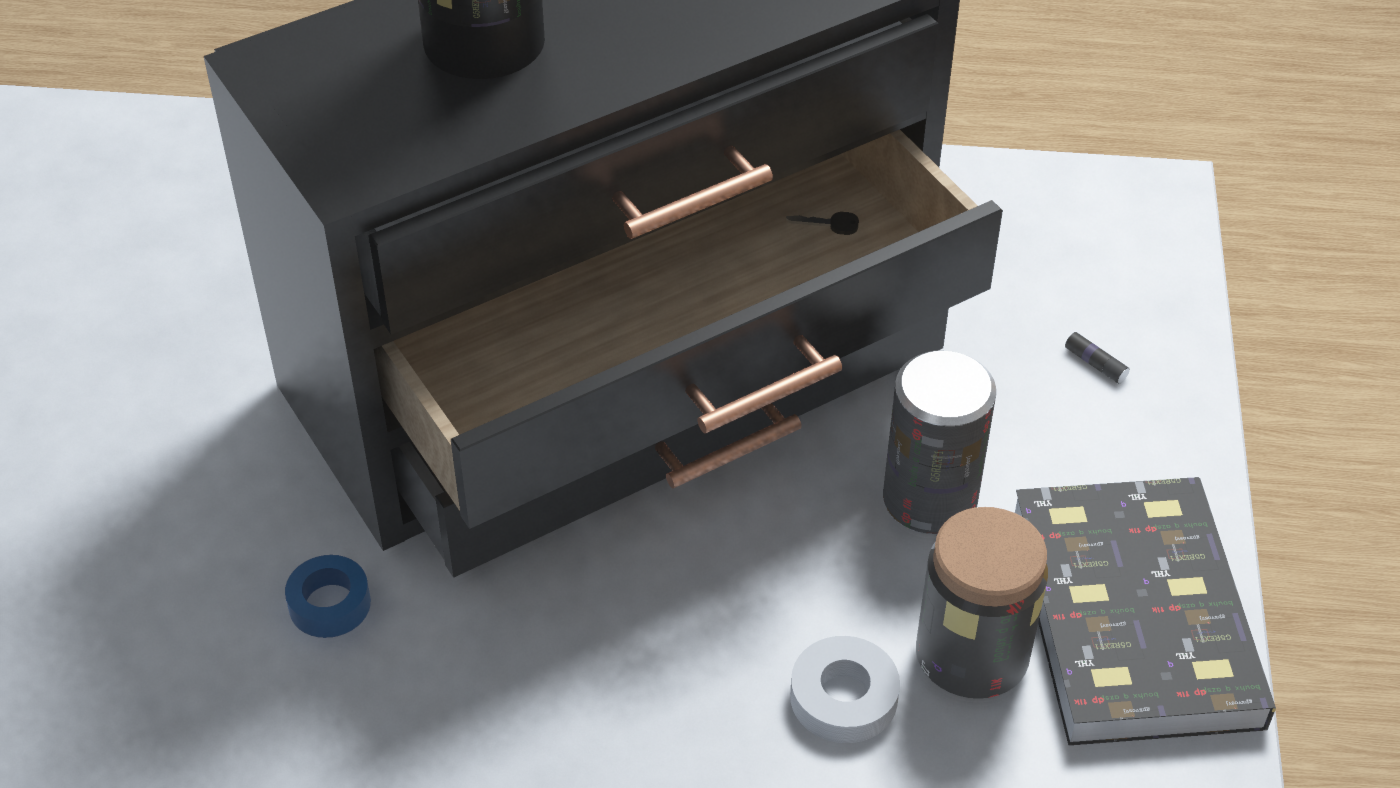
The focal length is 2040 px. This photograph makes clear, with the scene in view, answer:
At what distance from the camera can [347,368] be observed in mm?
1260

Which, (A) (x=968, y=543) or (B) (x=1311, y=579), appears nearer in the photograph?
(A) (x=968, y=543)

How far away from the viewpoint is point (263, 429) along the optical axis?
1465 millimetres

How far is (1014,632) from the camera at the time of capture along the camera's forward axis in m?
1.259

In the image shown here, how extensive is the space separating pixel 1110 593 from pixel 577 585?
13.91 inches

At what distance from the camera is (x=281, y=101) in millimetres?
1238

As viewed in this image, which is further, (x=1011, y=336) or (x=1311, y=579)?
(x=1311, y=579)

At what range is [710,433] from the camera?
1405 millimetres

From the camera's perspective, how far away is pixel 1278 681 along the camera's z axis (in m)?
2.337

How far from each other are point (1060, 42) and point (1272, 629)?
1.094m

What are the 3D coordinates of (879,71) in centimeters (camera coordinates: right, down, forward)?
(11.6, -20.9, 132.4)

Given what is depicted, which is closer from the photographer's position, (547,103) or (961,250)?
(547,103)

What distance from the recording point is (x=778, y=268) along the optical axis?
141.2 cm

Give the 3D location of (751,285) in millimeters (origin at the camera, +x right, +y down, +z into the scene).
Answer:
(35, -74, 1401)

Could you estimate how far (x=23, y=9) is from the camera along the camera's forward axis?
315.3 centimetres

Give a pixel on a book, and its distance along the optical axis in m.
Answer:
[1143, 614], 1.327 m

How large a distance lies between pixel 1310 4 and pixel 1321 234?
1.720 ft

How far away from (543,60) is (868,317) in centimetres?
27.2
